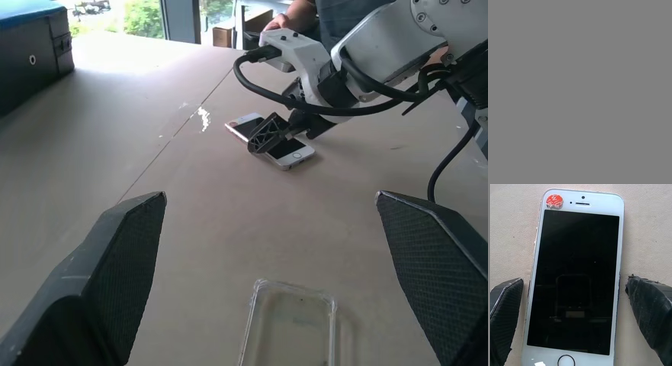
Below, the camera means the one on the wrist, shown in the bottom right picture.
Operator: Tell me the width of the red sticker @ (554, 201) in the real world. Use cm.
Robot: I'd put it at 1.1 centimetres.
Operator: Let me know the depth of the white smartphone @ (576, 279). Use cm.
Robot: 9.6 centimetres.
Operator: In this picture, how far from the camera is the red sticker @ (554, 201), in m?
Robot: Close to 0.104 metres.
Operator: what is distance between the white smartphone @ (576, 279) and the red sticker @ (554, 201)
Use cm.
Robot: Around 5.4 centimetres, point to point.
